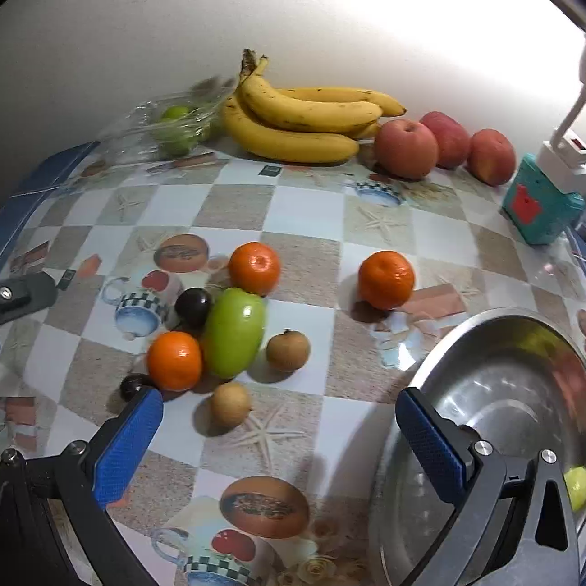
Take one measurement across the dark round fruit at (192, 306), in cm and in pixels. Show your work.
Physical span ≈ 2.6 cm
Opposite edges: (185, 322), (202, 288)
Span in pixels = √((202 - 185)² + (322 - 288)²) = 38 px
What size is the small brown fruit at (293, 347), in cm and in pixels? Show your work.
Physical span ≈ 2.7 cm
Opposite edges: (268, 362), (308, 340)
Span in pixels = √((308 - 268)² + (362 - 340)²) = 46 px
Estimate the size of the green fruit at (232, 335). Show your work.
Physical span ≈ 5.2 cm
Opposite edges: (219, 376), (246, 293)
Span in pixels = √((246 - 219)² + (376 - 293)²) = 87 px
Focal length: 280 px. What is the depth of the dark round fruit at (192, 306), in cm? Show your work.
Distance = focal length × physical span / span in pixels = 280 × 2.6 / 38 = 19.2 cm
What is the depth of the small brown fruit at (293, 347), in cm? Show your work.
Distance = focal length × physical span / span in pixels = 280 × 2.7 / 46 = 16.4 cm
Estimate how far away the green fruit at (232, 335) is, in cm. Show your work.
Distance = focal length × physical span / span in pixels = 280 × 5.2 / 87 = 16.7 cm
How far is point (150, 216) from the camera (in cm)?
25.1
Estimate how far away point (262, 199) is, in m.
0.247
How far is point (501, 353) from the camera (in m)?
0.156
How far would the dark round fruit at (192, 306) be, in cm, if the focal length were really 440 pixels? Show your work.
Distance = focal length × physical span / span in pixels = 440 × 2.6 / 38 = 30.1 cm
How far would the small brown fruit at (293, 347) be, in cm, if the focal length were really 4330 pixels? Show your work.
Distance = focal length × physical span / span in pixels = 4330 × 2.7 / 46 = 254.2 cm
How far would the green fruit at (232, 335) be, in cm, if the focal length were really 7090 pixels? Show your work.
Distance = focal length × physical span / span in pixels = 7090 × 5.2 / 87 = 423.8 cm
